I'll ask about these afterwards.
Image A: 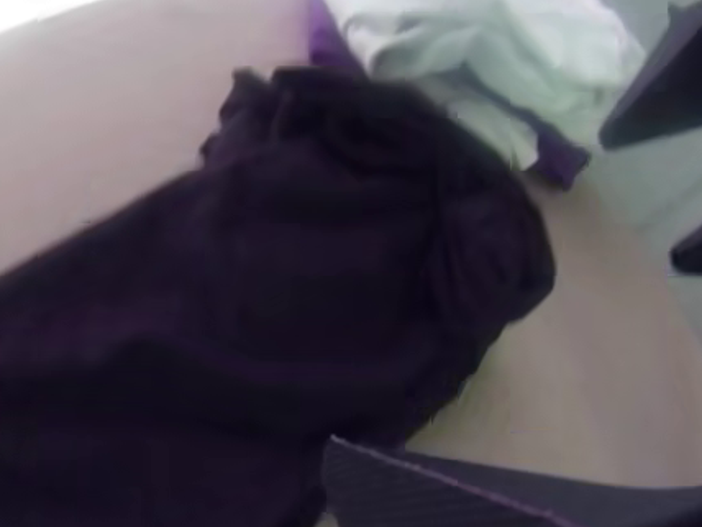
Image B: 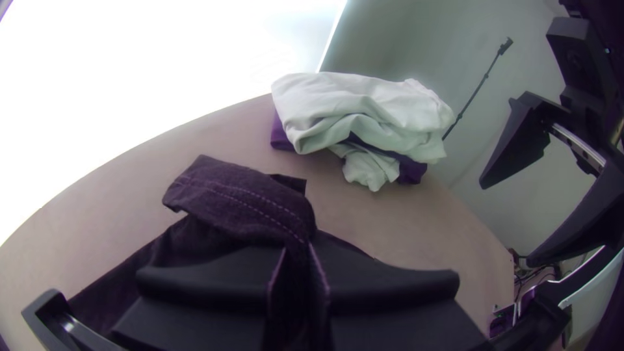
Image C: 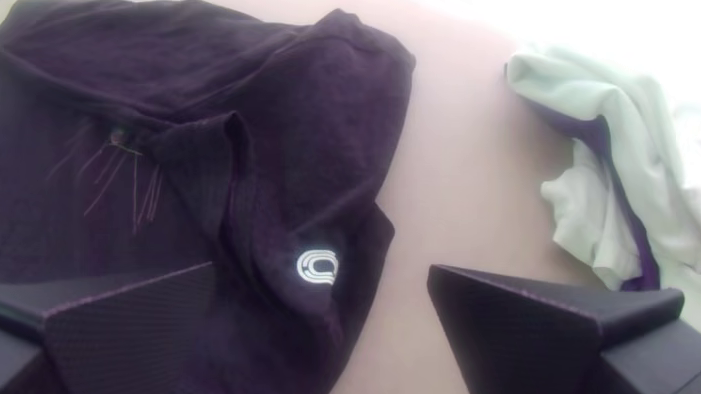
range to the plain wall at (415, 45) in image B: 117.6 cm
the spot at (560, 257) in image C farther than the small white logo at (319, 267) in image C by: 5.3 cm
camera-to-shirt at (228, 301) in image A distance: 23.6 cm
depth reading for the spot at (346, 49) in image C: 22.5 cm
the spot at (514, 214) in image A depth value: 27.2 cm
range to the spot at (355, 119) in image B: 29.2 cm
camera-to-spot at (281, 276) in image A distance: 25.1 cm
